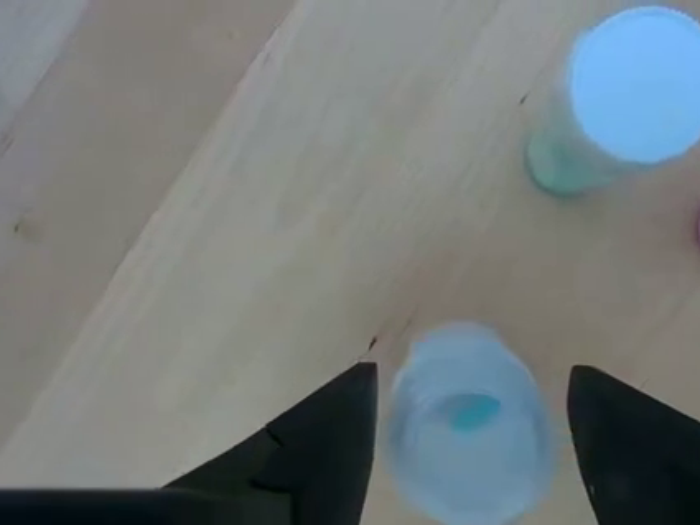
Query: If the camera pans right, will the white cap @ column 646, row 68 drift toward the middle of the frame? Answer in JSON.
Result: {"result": "yes"}
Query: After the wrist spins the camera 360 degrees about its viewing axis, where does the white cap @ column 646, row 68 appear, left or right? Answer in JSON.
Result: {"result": "right"}
